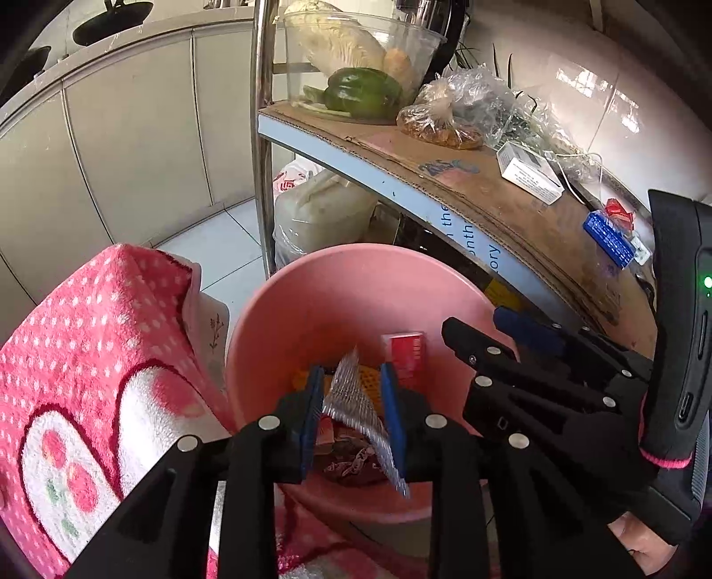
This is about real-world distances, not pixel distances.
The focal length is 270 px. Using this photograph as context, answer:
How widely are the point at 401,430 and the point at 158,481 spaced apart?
73 mm

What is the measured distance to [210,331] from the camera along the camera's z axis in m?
0.275

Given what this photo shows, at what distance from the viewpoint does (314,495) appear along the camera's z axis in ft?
0.412

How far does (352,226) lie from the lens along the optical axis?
500 mm

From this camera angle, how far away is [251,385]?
18.1cm

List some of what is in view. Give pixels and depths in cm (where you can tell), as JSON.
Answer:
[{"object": "pink bin", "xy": [337, 285], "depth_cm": 26.7}, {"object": "silver scouring cloth", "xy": [356, 401]}, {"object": "pink dotted towel", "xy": [89, 356]}]

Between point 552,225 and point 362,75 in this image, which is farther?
point 362,75

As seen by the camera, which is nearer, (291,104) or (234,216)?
(291,104)

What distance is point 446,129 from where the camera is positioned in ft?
0.899

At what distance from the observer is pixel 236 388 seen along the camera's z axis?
0.159 metres

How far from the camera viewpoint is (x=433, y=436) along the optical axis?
0.230ft

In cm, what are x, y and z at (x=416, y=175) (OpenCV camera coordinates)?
(5.9, -12.1, 23.5)

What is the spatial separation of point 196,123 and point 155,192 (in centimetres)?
25.5

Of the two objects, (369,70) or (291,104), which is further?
(291,104)

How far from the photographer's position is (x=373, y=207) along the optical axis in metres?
0.522

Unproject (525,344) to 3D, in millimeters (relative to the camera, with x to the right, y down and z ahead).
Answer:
(114, 28, 156)

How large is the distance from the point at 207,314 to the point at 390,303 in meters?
0.202

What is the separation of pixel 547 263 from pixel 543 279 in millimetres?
14
